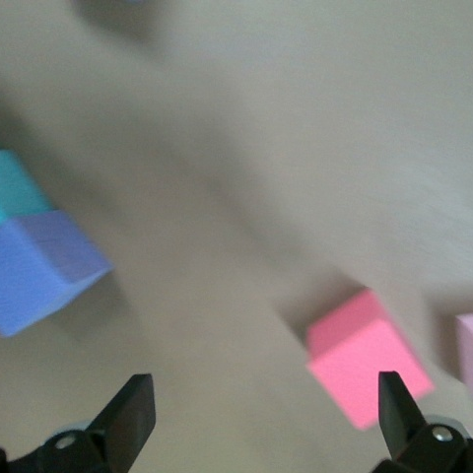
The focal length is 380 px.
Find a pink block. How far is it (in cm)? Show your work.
Position in the image: (354, 344)
Endpoints: (324, 387), (402, 337)
Span in pixels = √((402 - 324)² + (387 - 337)²) = 93 px
Physical span ≈ 6.2 cm
Depth = focal length × physical span / span in pixels = 380 × 6.2 / 93 = 25.3 cm
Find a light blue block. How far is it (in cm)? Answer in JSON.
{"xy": [6, 192], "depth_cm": 26.5}
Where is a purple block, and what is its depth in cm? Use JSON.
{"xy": [36, 261], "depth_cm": 24.7}
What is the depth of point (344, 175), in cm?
28.3
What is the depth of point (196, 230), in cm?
30.0
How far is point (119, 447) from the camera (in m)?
0.118
